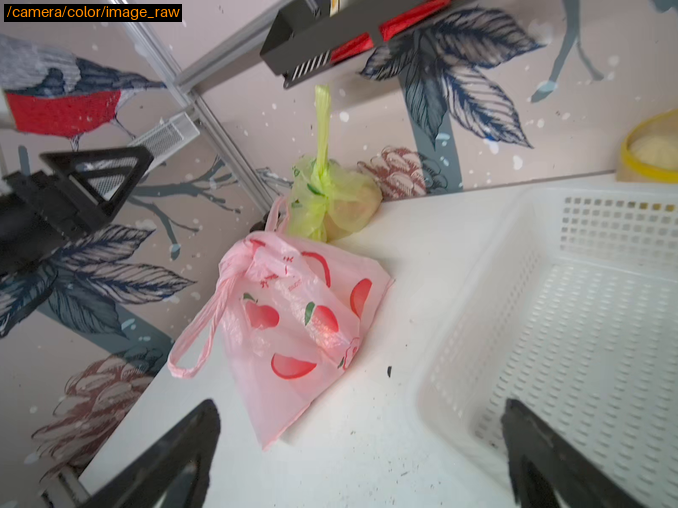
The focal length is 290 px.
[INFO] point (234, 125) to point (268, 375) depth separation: 420mm.
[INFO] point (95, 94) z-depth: 658mm.
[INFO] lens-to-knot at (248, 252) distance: 421mm.
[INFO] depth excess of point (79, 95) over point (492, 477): 413mm.
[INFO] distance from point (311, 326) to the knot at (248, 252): 136mm.
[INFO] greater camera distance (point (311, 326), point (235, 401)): Point (235, 401).
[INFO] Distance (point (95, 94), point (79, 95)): 29mm.
